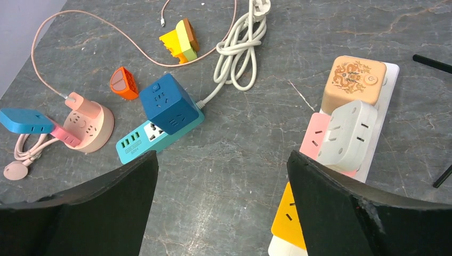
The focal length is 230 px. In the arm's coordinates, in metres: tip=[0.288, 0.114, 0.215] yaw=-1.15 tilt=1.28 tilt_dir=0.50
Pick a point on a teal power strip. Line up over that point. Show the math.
Teal power strip: at (146, 138)
Spot straight below the gripper: (263, 190)
Gap right in the picture ≈ -0.187 m
Gap up in the picture ≈ 0.089 m
Picture right, in the arm's axes = (cos(yaw), sin(yaw)) = (cos(-1.15), sin(-1.15)) = (0.408, -0.913)
Picture up, in the arm's axes = (-sin(yaw), cos(yaw)) = (0.913, 0.408)
Move = gap right × picture right + gap up × picture up = -0.187 × (0.408, -0.913) + 0.089 × (0.913, 0.408) = (0.005, 0.207) m
Goal = tip + move = (0.288, 0.114) + (0.005, 0.207) = (0.293, 0.321) m
Distance to move = √(0.005² + 0.207²) = 0.207 m
Lined up before the move (within 0.02 m)? 0.207 ≥ 0.02, so no
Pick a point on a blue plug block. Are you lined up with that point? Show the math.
Blue plug block: at (171, 112)
Spot straight below the gripper: (263, 190)
Gap right in the picture ≈ -0.114 m
Gap up in the picture ≈ 0.105 m
Picture right, in the arm's axes = (cos(yaw), sin(yaw)) = (cos(-1.15), sin(-1.15)) = (0.408, -0.913)
Picture up, in the arm's axes = (-sin(yaw), cos(yaw)) = (0.913, 0.408)
Move = gap right × picture right + gap up × picture up = -0.114 × (0.408, -0.913) + 0.105 × (0.913, 0.408) = (0.049, 0.147) m
Goal = tip + move = (0.288, 0.114) + (0.049, 0.147) = (0.337, 0.261) m
Distance to move = √(0.049² + 0.147²) = 0.155 m
Lined up (within 0.02 m)? 0.155 ≥ 0.02, so no
